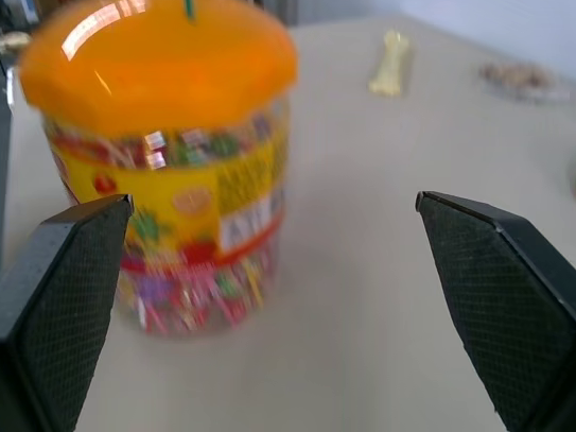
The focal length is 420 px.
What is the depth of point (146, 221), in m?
0.215
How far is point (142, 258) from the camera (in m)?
0.234
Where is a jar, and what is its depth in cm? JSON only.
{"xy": [167, 150], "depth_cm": 19.2}
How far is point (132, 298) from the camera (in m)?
0.269
